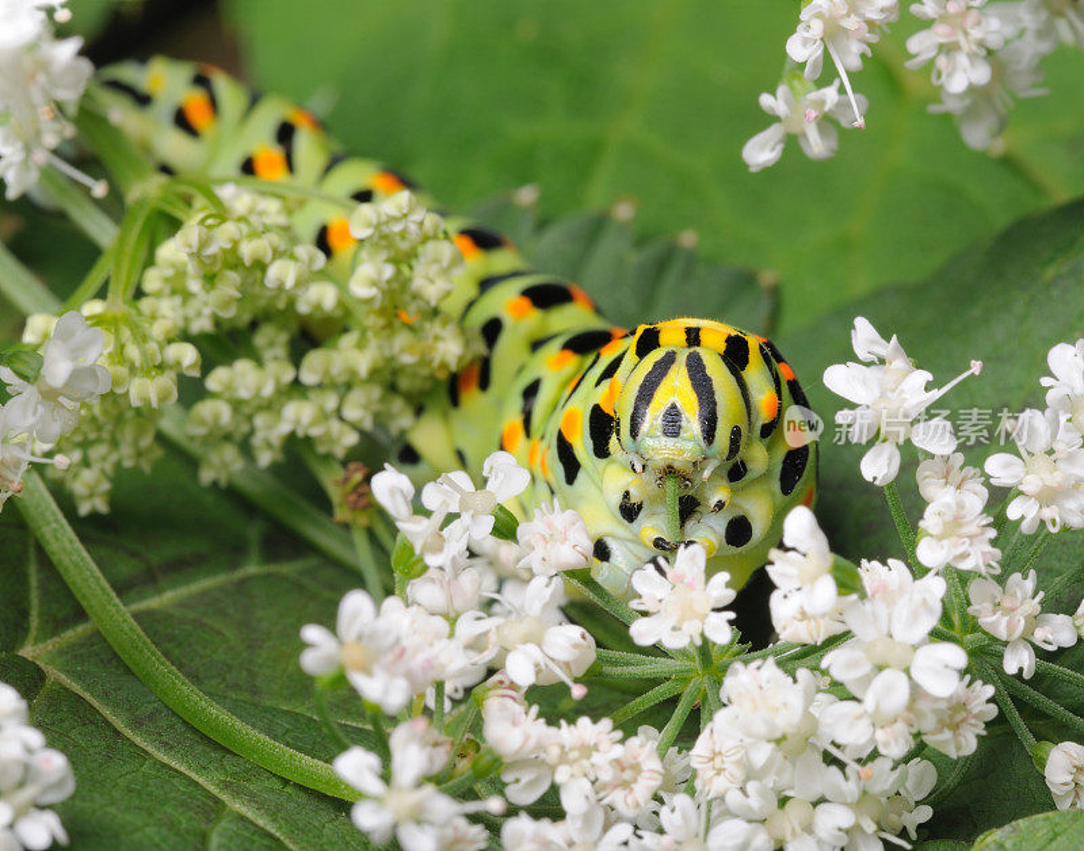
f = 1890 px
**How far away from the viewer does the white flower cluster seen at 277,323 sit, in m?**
0.080 m

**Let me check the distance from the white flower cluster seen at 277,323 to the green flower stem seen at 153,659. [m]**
0.015 m

